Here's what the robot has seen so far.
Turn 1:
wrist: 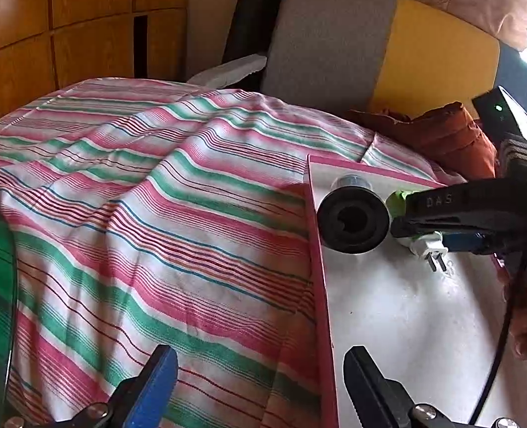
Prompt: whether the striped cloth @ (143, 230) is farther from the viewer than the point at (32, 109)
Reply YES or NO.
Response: NO

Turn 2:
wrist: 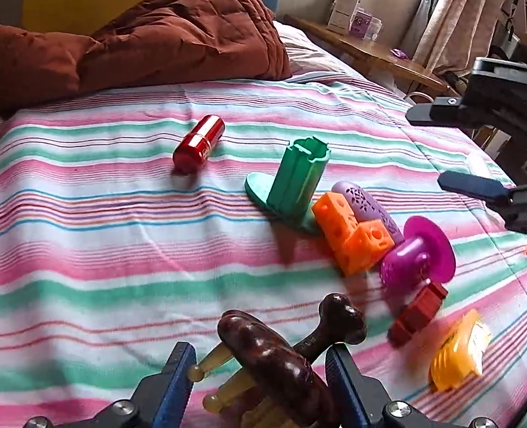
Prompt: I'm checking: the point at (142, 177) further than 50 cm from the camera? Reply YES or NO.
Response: NO

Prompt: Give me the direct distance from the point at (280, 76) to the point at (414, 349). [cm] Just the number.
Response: 44.0

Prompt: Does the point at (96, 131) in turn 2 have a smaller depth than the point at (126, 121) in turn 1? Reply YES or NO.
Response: YES

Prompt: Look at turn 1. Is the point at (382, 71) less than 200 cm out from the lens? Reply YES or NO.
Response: YES

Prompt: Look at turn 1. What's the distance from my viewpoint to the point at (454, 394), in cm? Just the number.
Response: 15.5

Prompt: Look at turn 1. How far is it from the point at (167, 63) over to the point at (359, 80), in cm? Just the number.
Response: 81.1

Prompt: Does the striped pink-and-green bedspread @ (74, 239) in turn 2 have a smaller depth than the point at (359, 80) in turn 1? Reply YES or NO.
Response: YES

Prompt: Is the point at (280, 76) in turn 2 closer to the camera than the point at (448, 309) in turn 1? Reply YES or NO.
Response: NO

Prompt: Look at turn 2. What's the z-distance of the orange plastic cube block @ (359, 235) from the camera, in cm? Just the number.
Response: 18.4

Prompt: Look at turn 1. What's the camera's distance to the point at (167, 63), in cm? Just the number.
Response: 119.0

